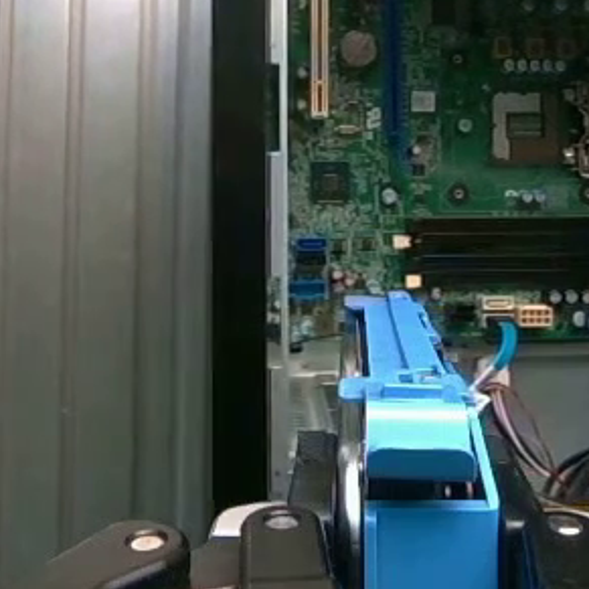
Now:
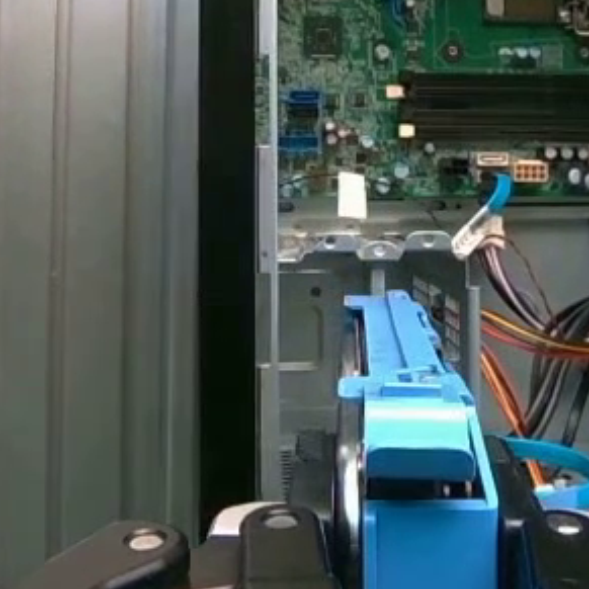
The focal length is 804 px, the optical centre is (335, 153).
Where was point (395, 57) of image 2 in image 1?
[402, 201]
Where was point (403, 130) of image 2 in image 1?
[410, 281]
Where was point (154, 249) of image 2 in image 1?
[163, 389]
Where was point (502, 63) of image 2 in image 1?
[508, 206]
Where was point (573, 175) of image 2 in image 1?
[578, 317]
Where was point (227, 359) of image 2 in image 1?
hidden
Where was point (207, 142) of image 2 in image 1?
[220, 367]
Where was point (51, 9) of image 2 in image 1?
[61, 150]
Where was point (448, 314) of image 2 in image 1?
hidden
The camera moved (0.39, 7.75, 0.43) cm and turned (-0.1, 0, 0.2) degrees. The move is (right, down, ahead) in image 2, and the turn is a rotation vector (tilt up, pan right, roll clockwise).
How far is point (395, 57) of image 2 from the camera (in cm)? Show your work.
In image 1: (402, 201)
Lens distortion: small
Corrected for the turn = (402, 201) rotated by (0.1, 0, -0.2) degrees = (402, 199)
Parallax in y = 199 − 57 = 142 px
Pixels from centre = 199 − 153 = 46 px
Depth = (focal length × move down − pixels from centre × move ahead) / parallax = (804 × 7.75 − 46 × 0.43) / 142 = (6231 − 19.78) / 142 = 6211.22 / 142 = 43.7 cm
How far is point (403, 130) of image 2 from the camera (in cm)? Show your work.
In image 1: (410, 281)
Lens distortion: small
Corrected for the turn = (410, 281) rotated by (0.1, 0, -0.2) degrees = (410, 279)
Parallax in y = 279 − 130 = 149 px
Pixels from centre = 279 − 153 = 126 px
Depth = (focal length × move down − pixels from centre × move ahead) / parallax = (804 × 7.75 − 126 × 0.43) / 149 = (6231 − 54.18) / 149 = 6176.82 / 149 = 41.5 cm
